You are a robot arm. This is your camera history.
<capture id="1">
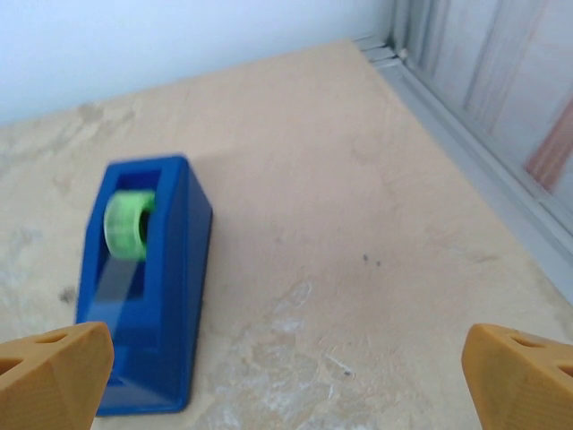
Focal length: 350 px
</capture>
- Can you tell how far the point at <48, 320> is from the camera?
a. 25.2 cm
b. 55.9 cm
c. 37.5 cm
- a
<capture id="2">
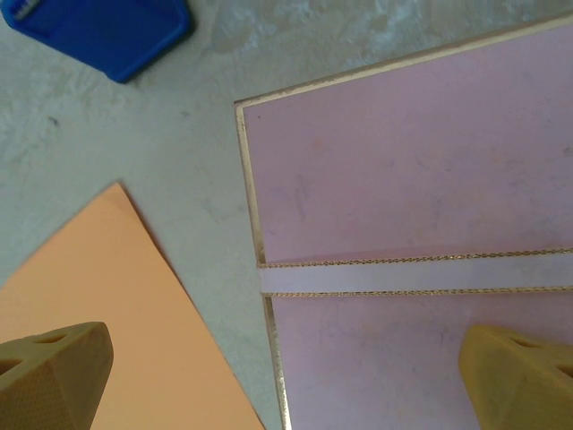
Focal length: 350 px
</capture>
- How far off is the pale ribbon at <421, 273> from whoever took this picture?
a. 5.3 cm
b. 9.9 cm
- b
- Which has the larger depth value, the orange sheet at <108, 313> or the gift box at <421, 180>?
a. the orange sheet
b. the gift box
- a
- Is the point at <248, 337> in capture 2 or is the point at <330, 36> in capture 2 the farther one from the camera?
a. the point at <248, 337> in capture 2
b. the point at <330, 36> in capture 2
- a
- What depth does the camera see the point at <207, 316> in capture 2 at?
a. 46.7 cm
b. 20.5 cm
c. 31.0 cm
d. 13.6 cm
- b
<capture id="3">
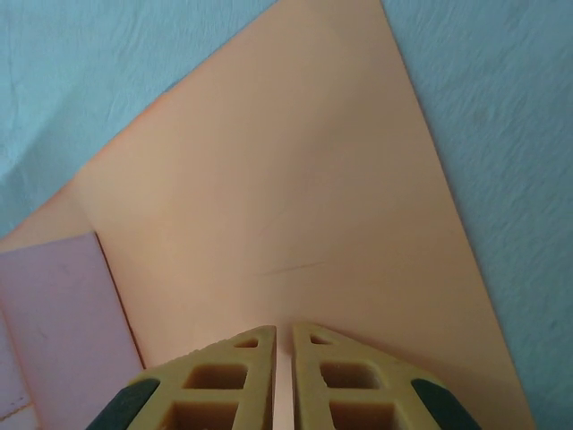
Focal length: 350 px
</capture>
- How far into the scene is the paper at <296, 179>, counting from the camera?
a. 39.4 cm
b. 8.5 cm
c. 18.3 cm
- b
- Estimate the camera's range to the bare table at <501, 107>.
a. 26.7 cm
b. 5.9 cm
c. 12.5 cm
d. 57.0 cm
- b
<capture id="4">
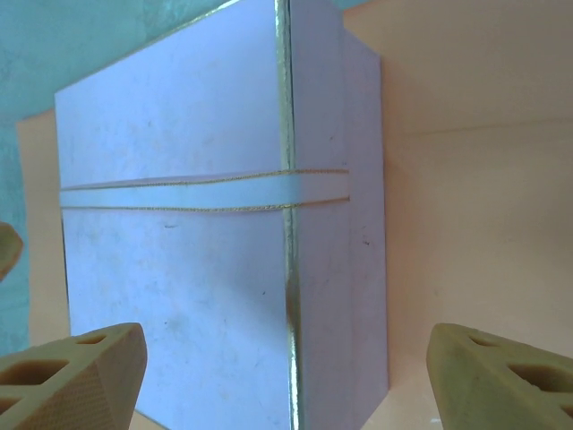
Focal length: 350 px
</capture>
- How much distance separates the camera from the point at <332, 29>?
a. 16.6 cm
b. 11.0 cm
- b
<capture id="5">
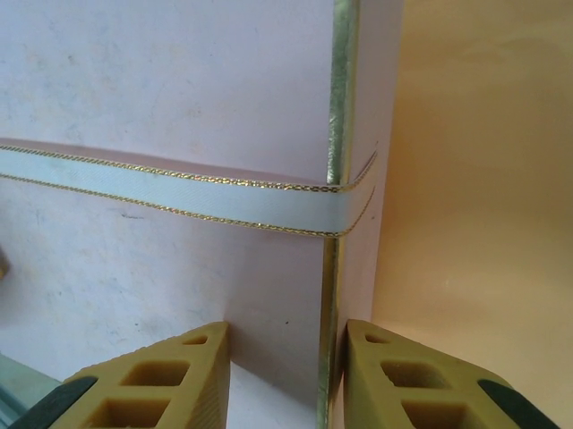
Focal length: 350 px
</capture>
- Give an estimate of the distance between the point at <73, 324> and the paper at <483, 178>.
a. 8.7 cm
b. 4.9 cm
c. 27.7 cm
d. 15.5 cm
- d
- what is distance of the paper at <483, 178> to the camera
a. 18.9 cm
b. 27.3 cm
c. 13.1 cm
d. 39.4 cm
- c
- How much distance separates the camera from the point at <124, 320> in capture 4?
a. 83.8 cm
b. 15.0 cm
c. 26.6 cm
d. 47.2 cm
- b
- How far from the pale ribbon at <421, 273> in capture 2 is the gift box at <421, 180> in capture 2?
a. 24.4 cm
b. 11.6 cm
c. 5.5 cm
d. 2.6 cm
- d
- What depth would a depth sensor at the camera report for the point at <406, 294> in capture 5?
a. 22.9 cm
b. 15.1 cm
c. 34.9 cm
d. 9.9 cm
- b
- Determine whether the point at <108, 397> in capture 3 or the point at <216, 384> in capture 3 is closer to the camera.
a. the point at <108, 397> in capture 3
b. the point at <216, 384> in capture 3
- b
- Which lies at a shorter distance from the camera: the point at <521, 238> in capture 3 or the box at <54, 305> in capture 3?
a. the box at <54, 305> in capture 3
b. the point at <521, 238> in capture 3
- b
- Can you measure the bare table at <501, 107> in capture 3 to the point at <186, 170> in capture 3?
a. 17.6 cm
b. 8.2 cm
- b
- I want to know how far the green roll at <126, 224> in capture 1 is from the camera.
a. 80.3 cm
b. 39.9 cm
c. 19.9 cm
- c
